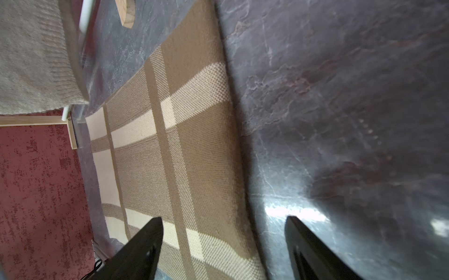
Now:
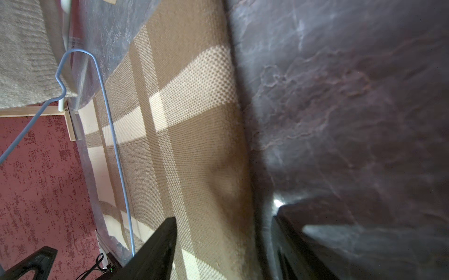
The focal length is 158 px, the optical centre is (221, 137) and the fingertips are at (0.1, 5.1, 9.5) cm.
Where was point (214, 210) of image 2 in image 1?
[214, 184]
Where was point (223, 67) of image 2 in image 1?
[221, 77]
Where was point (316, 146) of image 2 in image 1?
[283, 128]
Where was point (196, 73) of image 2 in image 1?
[201, 81]
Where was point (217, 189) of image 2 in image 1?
[217, 166]
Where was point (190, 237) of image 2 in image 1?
[193, 215]
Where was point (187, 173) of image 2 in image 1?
[192, 159]
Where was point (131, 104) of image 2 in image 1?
[143, 108]
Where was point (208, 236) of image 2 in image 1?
[209, 209]
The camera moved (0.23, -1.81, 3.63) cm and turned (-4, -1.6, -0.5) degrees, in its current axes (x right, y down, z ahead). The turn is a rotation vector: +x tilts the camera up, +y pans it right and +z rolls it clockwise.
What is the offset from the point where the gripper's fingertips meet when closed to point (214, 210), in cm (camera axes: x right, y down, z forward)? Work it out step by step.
Same point in image 1: (214, 184)
Lens distortion: small
With the camera's turn undone = (214, 184) rotated by (4, 1.6, 0.5) degrees = (218, 172)
Parallax in y = 172 - 210 = -38 px
Pixels from centre = 172 - 137 = 35 px
Depth = (focal length * move down - pixels from centre * move ahead) / parallax = (158 * (-1.81) - 35 * 3.63) / (-38) = (-285.98 - 127.05) / (-38) = -413.03 / (-38) = 10.9 cm
Right of the camera ≈ -0.5 cm
Down from the camera ≈ 4.7 cm
From the fingertips = (right, down, depth) - fingertips = (-0.5, 4.7, 10.9) - (0.1, 5.1, 9.5) = (-0.6, -0.4, 1.4) cm
Would closing now pinch that exact spot? maybe
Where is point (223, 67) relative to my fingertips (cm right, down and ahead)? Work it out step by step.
Same point in image 1: (221, 77)
Lens distortion: small
With the camera's turn undone = (221, 77) rotated by (4, 1.6, 0.5) degrees = (226, 64)
Parallax in x = 226 - 223 = 3 px, too small to triangulate
Depth by eye ≈ 9.0 cm
Right of the camera ≈ 0.1 cm
Down from the camera ≈ -3.7 cm
From the fingertips = (right, down, depth) - fingertips = (0.1, -3.7, 9.0) - (0.1, 5.1, 9.5) = (0.0, -8.8, -0.5) cm
Would closing now pinch that exact spot? no
